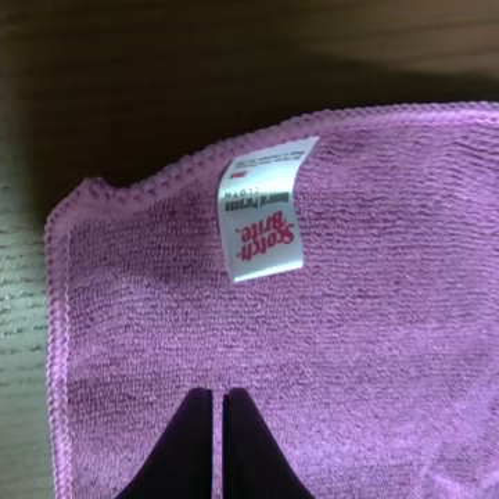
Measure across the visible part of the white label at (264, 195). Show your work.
Real span ≈ 3.2 cm
Edge pixels: (254, 277), (270, 147)
Span in pixels = √((270 − 254)² + (277 − 147)²) = 131 px
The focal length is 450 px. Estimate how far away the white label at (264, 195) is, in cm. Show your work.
Depth = focal length × real span ÷ span in pixels = 450 × 3.2 ÷ 131 = 11.0 cm
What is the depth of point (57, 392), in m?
0.119
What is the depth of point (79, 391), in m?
0.120
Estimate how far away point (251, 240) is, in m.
0.111
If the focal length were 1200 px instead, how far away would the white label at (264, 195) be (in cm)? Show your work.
Depth = focal length × real span ÷ span in pixels = 1200 × 3.2 ÷ 131 = 29.3 cm
